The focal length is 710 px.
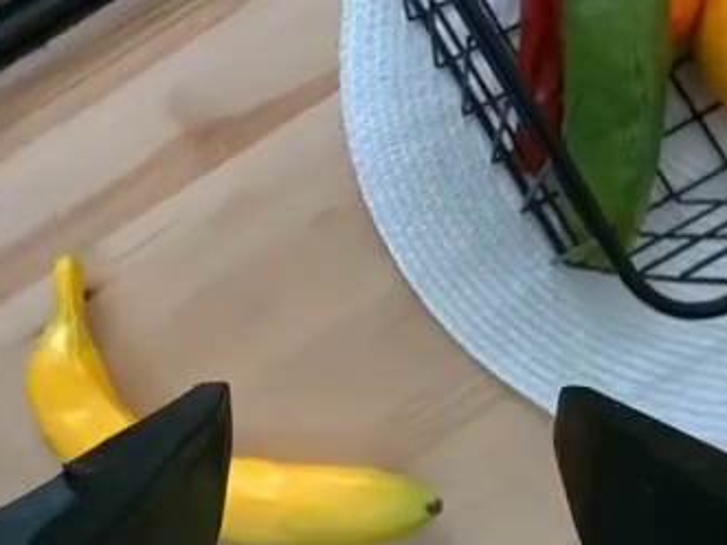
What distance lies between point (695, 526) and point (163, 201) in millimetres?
286

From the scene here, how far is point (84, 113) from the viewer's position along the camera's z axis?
32.9 centimetres

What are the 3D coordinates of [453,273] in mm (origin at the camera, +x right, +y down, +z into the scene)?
(40, 1, 318)

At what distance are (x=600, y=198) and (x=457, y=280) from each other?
0.07 metres

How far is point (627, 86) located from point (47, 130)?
253 mm

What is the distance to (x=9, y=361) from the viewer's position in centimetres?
31.4

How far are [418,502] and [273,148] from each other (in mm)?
167

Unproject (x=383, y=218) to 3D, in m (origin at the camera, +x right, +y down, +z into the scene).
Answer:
(0.009, -0.024, 0.321)

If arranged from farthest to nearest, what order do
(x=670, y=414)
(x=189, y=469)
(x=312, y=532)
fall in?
(x=670, y=414) → (x=312, y=532) → (x=189, y=469)

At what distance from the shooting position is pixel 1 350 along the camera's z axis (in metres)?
0.31

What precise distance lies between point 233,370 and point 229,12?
0.547ft

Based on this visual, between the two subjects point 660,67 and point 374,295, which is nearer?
point 660,67

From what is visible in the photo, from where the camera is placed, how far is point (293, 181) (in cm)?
32.4

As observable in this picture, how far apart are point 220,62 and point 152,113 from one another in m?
0.04

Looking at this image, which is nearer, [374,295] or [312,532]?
[312,532]

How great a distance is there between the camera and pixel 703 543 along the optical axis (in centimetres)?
7.1

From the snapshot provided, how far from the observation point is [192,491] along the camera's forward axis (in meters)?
0.08

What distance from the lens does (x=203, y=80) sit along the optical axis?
33.1 cm

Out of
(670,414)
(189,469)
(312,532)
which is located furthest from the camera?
(670,414)

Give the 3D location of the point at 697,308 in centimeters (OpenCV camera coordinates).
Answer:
(9.3, 1.0, 19.9)

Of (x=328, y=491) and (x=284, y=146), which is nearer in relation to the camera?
(x=328, y=491)

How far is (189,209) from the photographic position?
0.32 m

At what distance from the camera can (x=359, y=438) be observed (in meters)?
0.31
